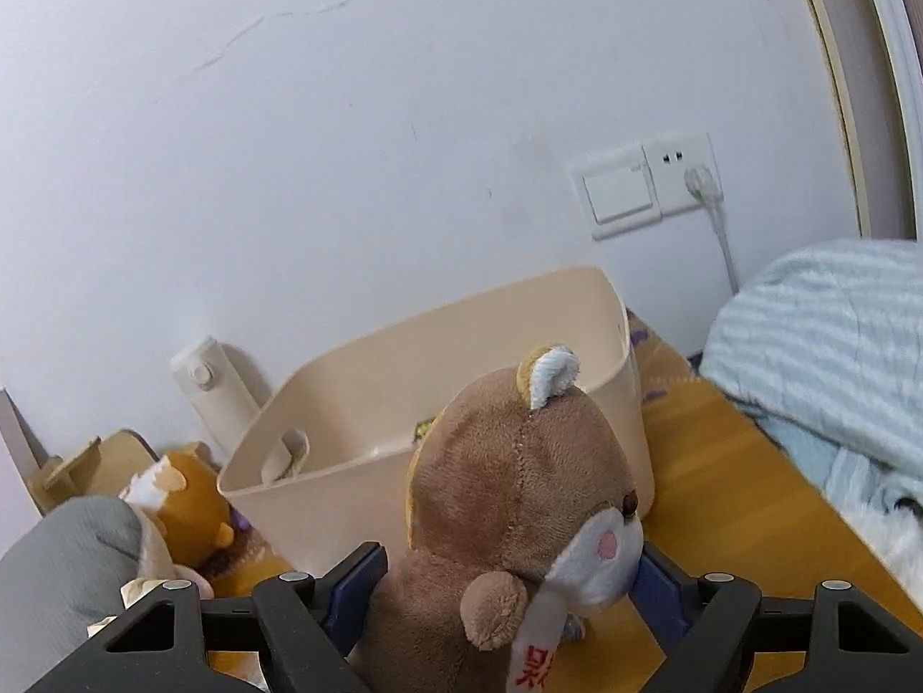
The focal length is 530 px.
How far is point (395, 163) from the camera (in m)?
0.494
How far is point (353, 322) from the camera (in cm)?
57.1
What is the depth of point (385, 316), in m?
0.575
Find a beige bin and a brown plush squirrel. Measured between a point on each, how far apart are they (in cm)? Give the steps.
Beige bin: pixel (354, 406), depth ≈ 50.2 cm
Brown plush squirrel: pixel (525, 529), depth ≈ 10.6 cm
Gap in the image plane ≈ 15.9 cm
Depth gap = 50.2 - 10.6 = 39.6 cm
Distance = √(gap in the image plane² + depth gap²) = √(15.9² + 39.6²) = 42.7 cm
